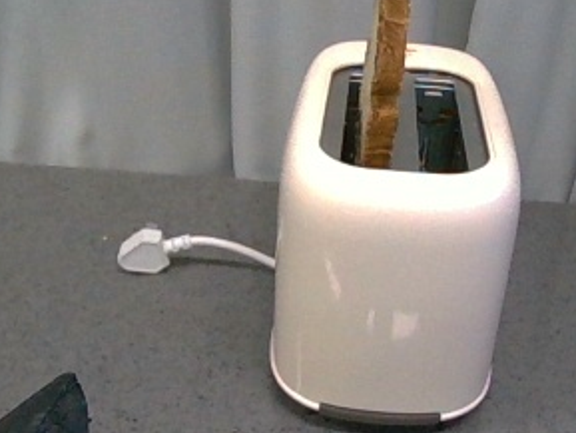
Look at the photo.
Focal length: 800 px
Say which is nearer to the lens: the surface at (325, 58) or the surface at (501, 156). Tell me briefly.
The surface at (501, 156) is in front.
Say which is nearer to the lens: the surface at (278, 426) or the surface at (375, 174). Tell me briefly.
The surface at (375, 174) is in front.
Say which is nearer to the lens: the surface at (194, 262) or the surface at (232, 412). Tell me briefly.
The surface at (232, 412) is in front.
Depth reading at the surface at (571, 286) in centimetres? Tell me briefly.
60.6 cm or so.
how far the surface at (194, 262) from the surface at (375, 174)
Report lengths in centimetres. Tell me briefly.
26.1 cm or so.
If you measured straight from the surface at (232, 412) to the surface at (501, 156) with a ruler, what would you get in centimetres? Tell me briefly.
Straight line: 22.1 cm.
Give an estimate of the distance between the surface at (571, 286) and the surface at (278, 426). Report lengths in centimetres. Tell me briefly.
Approximately 27.1 cm.
